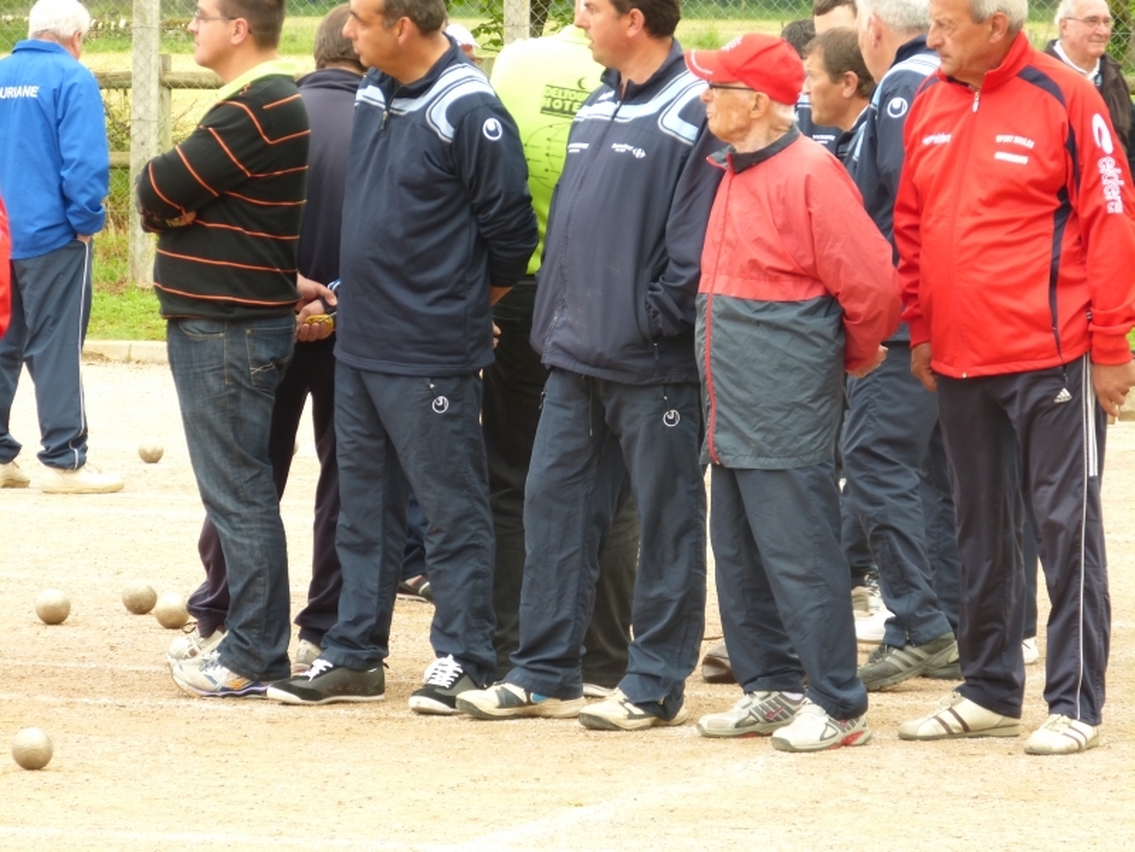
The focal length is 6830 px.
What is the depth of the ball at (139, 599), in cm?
1835.0
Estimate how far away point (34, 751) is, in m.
14.904
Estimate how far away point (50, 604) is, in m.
18.154
